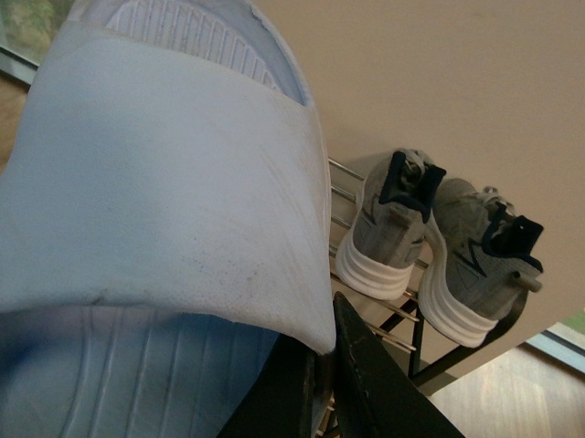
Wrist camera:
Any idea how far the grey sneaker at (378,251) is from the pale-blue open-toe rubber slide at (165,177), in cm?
Around 30.5 centimetres
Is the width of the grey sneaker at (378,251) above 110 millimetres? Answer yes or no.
No
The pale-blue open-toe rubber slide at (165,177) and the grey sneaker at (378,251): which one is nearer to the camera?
The pale-blue open-toe rubber slide
